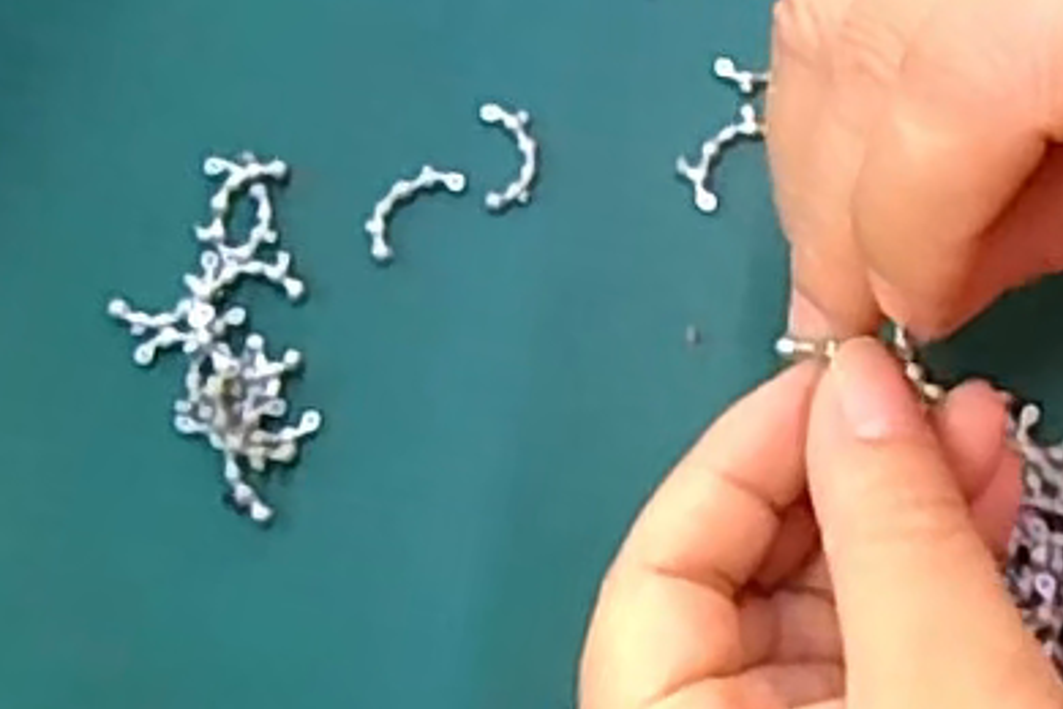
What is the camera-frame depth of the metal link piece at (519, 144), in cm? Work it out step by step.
Opposite edges: (496, 103), (502, 214)
Actual size across the view ≈ 2.2 cm
Size in the image = √((502 - 496)² + (214 - 103)²) = 111 px
Focal length ≈ 1540 px
Distance = focal length × actual size / size in the image = 1540 × 2.2 / 111 = 30.5 cm
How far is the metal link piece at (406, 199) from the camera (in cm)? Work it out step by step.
Opposite edges: (369, 257), (462, 171)
Actual size across the view ≈ 2.4 cm
Size in the image = √((462 - 369)² + (257 - 171)²) = 127 px
Distance = focal length × actual size / size in the image = 1540 × 2.4 / 127 = 29.1 cm
